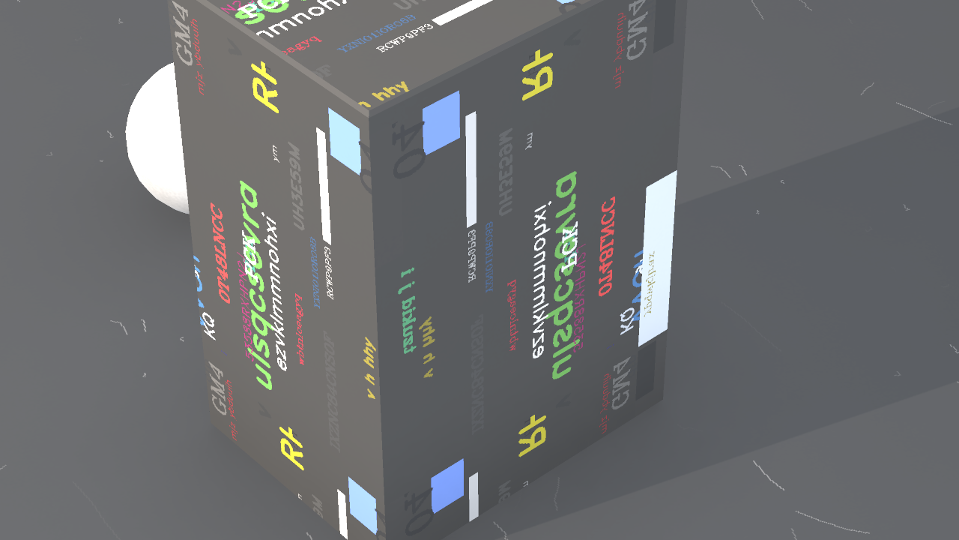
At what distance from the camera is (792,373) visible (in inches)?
21.59

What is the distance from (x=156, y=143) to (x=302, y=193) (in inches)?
4.93

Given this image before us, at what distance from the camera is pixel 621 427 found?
53.4 centimetres

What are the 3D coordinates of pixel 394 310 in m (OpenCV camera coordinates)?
(-0.016, 0.008, 0.456)

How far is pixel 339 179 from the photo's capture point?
442mm

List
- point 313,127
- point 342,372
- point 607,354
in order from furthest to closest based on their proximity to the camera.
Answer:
point 607,354 > point 342,372 > point 313,127

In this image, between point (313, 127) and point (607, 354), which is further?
point (607, 354)

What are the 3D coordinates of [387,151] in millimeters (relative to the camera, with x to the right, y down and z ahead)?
(-17, -22, 432)

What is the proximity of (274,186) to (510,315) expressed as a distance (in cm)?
5.7

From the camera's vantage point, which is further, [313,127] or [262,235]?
[262,235]

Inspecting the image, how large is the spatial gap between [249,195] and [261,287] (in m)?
0.023

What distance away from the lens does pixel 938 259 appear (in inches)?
22.86

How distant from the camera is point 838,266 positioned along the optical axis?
22.79 inches

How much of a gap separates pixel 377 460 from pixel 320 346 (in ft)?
0.085

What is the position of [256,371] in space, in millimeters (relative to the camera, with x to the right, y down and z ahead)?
(-48, 22, 505)

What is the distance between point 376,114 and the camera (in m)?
0.425

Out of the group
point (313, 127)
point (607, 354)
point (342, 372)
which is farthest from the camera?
point (607, 354)

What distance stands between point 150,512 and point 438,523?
6.4 centimetres

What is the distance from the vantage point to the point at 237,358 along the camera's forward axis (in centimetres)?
50.9

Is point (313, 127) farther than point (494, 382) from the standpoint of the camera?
No

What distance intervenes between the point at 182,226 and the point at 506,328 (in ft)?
0.446

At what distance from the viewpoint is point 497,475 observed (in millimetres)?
509

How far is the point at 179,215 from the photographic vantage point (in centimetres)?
59.6
